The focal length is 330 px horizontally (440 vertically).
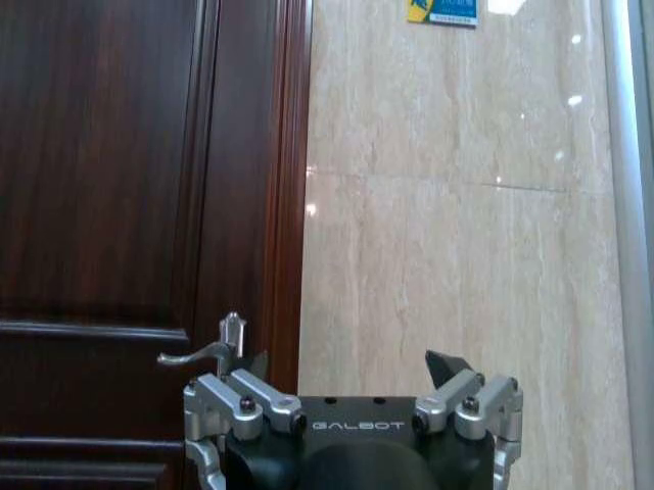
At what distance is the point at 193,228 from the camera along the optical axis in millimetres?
581

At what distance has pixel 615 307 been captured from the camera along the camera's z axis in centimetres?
50.3

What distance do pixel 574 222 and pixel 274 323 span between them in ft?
1.580

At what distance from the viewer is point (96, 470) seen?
523mm

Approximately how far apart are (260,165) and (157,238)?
0.201m

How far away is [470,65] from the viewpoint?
54.3 centimetres

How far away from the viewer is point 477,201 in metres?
0.514

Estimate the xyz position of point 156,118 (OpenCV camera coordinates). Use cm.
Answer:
(-31.3, -17.9, 60.4)

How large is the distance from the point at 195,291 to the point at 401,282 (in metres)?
0.344

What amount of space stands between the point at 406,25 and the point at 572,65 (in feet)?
0.945

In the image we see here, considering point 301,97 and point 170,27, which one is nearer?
point 301,97

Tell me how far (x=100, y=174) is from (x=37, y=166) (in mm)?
109

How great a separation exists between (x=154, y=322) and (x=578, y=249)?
695 mm

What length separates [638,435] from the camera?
473mm

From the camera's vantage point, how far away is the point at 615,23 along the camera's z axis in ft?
1.801

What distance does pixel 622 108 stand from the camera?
0.527 metres

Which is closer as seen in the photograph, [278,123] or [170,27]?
[278,123]

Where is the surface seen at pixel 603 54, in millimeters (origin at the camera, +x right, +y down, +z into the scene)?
(471, -249, 558)

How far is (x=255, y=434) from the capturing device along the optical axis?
0.409 ft

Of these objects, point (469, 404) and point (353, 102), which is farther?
point (353, 102)

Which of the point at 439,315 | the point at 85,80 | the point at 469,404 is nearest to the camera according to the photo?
the point at 469,404

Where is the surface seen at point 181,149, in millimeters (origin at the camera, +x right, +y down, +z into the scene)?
(-265, -136, 598)

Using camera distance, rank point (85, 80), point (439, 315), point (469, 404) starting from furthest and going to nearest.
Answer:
point (85, 80) → point (439, 315) → point (469, 404)
